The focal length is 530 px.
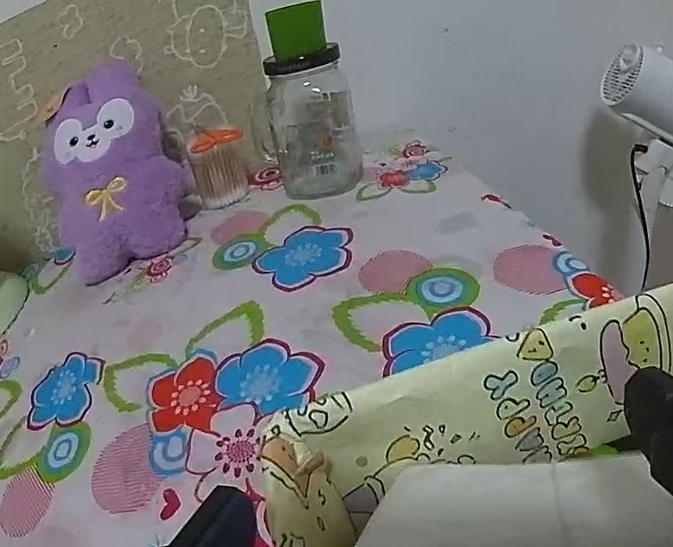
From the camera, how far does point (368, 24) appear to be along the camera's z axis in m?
0.588

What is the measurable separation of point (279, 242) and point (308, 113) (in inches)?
4.82

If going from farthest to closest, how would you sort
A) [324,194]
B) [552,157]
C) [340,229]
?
[552,157] > [324,194] > [340,229]

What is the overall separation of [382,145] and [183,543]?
56.8cm

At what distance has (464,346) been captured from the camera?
0.306 m

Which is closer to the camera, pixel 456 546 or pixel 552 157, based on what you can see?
pixel 456 546

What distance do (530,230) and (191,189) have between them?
1.128ft

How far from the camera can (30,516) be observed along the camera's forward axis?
0.273 metres

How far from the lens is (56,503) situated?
0.910 feet

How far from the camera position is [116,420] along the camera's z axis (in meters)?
0.326

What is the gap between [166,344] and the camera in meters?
0.380

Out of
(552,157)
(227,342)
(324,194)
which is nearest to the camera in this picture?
(227,342)

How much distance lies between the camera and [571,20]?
2.074 feet

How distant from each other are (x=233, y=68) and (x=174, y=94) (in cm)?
7.3

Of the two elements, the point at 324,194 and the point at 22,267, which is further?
the point at 22,267

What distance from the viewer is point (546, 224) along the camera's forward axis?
79.8 centimetres

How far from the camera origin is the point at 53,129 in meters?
0.491

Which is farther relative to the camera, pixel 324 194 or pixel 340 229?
pixel 324 194

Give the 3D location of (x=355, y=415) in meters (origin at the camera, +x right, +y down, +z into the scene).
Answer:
(0.005, 0.042, 0.155)

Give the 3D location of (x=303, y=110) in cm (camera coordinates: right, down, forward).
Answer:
(-3.6, -15.0, 48.0)

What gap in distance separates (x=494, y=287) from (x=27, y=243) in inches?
22.30

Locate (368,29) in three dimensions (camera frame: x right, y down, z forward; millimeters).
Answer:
(23, -291, 592)

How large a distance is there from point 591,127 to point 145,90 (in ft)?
2.043
